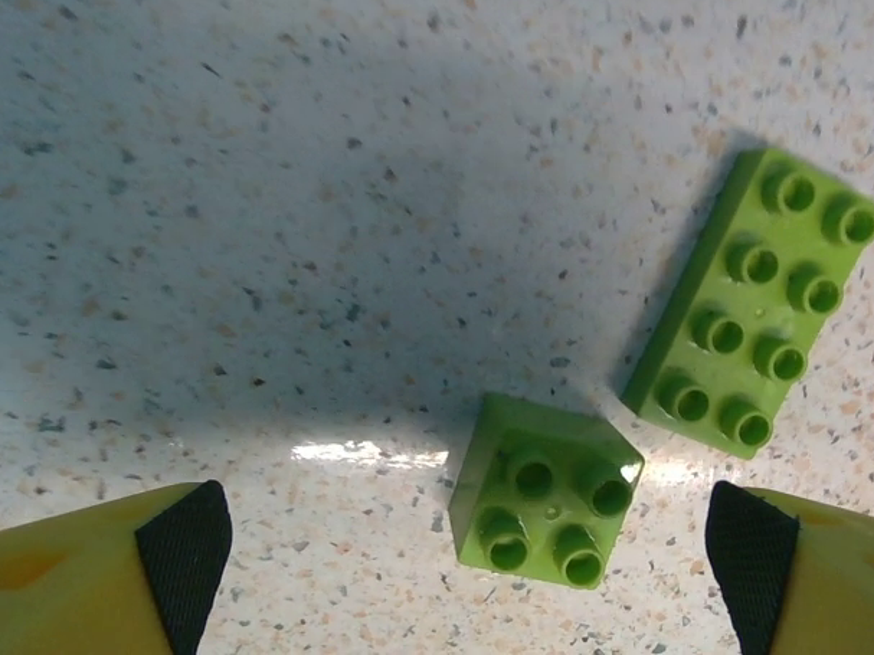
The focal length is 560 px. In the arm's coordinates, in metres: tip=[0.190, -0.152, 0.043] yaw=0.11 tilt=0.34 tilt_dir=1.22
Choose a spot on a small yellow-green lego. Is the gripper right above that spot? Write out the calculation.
Small yellow-green lego: pixel (547, 508)
Going straight down, the gripper lands at: (445, 432)
Error right in the image ≈ 0.018 m
Error up in the image ≈ -0.009 m
Image right, in the arm's axes = (cos(yaw), sin(yaw)) = (cos(0.11), sin(0.11)) = (0.994, 0.110)
Image up, in the arm's axes = (-sin(yaw), cos(yaw)) = (-0.110, 0.994)
Move = error right · image right + error up · image up = 0.018 · (0.994, 0.110) + (-0.009) · (-0.110, 0.994) = (0.019, -0.007) m
Goal = tip + move = (0.190, -0.152) + (0.019, -0.007) = (0.209, -0.159) m
Distance to move = √(0.019² + (-0.007)²) = 0.02025 m
Lined up (within 0.02 m)? 0.02025 ≥ 0.02, so no
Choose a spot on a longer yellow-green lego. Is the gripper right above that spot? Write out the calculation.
Longer yellow-green lego: pixel (758, 304)
Going straight down, the gripper lands at: (445, 432)
Error right in the image ≈ 0.068 m
Error up in the image ≈ 0.030 m
Image right, in the arm's axes = (cos(yaw), sin(yaw)) = (cos(0.11), sin(0.11)) = (0.994, 0.110)
Image up, in the arm's axes = (-sin(yaw), cos(yaw)) = (-0.110, 0.994)
Move = error right · image right + error up · image up = 0.068 · (0.994, 0.110) + 0.030 · (-0.110, 0.994) = (0.064, 0.037) m
Goal = tip + move = (0.190, -0.152) + (0.064, 0.037) = (0.254, -0.115) m
Distance to move = √(0.064² + 0.037²) = 0.074 m
Lined up (within 0.02 m)? 0.074 ≥ 0.02, so no
